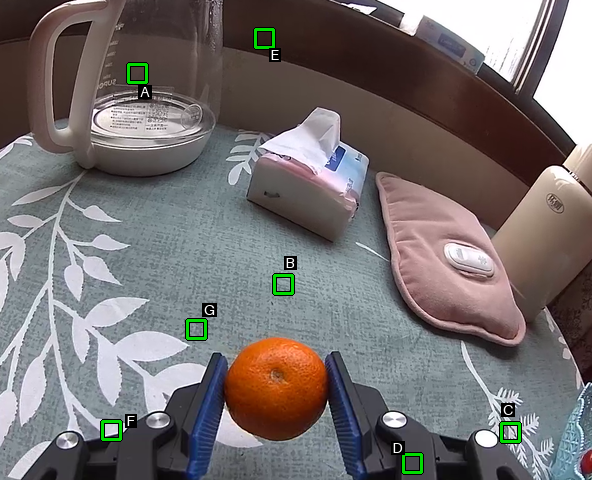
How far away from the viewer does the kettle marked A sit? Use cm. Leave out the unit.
23.3
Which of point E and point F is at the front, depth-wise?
point F
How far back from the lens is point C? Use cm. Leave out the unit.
17.7
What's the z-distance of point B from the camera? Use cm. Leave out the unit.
21.3
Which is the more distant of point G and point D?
point G
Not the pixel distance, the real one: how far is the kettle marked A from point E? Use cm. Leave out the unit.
21.8
